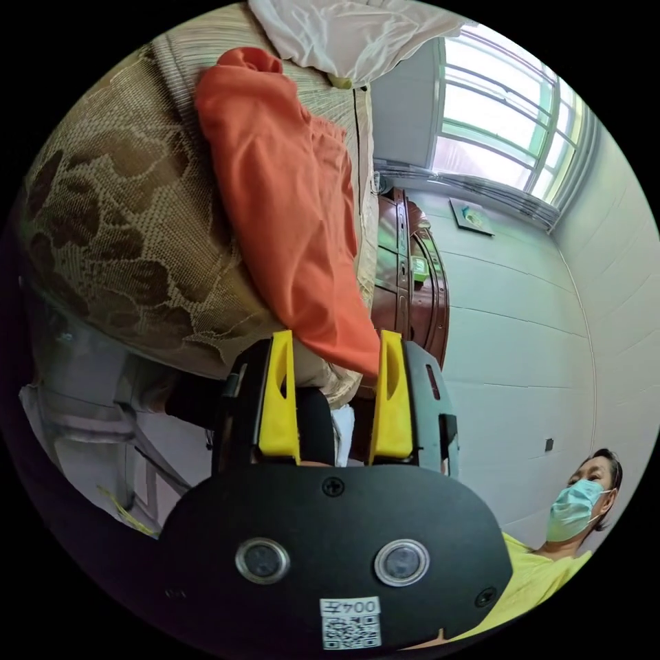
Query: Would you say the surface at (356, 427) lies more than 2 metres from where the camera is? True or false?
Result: false
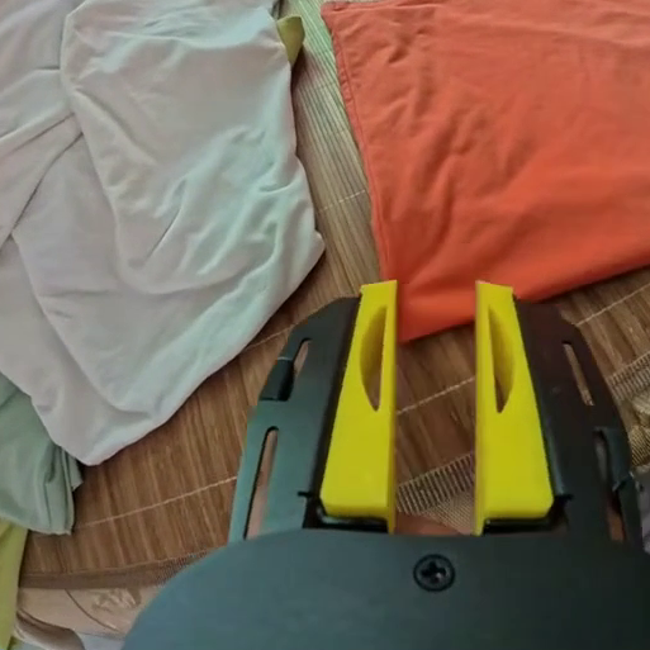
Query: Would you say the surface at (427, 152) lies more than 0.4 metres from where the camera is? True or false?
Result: false
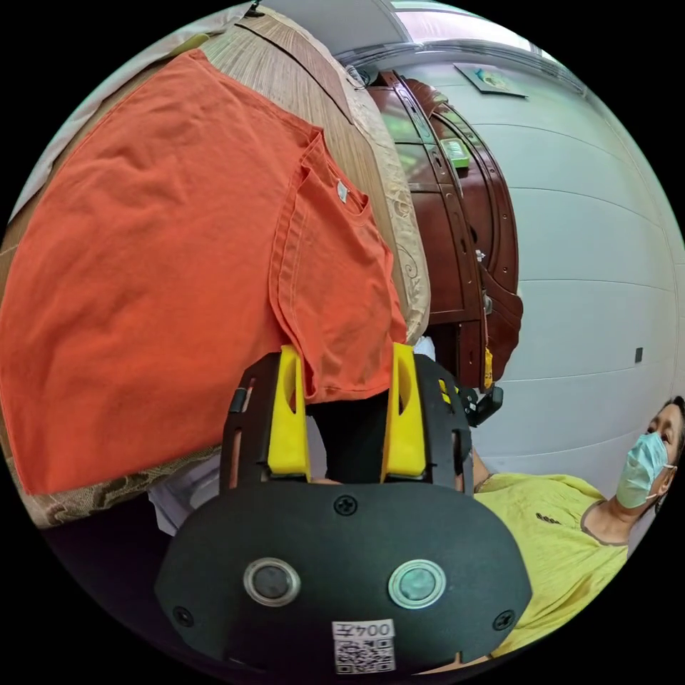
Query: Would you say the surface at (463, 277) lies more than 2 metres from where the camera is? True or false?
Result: false
